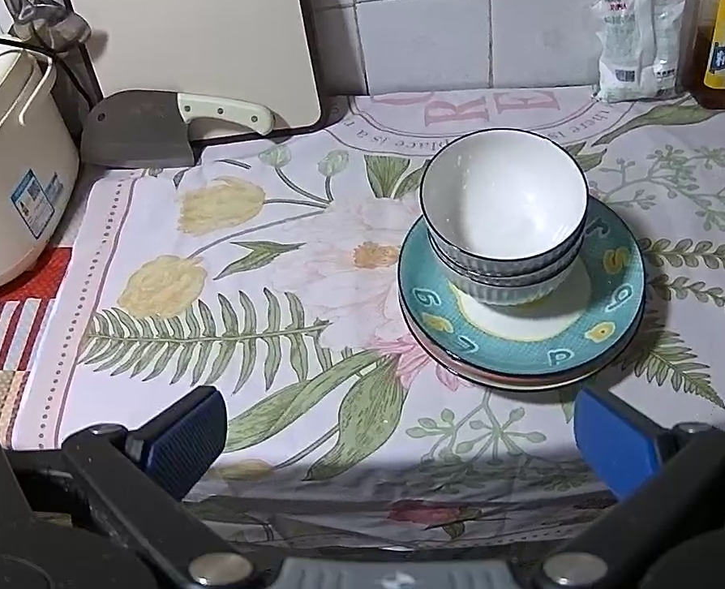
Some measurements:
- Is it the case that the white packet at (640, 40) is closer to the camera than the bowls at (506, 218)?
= No
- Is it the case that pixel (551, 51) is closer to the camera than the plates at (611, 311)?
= No
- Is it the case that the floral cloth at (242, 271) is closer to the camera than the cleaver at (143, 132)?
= Yes
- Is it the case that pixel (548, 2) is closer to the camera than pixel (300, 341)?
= No
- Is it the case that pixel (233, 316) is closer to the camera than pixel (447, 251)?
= No
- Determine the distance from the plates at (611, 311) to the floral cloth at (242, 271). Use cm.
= 33.2
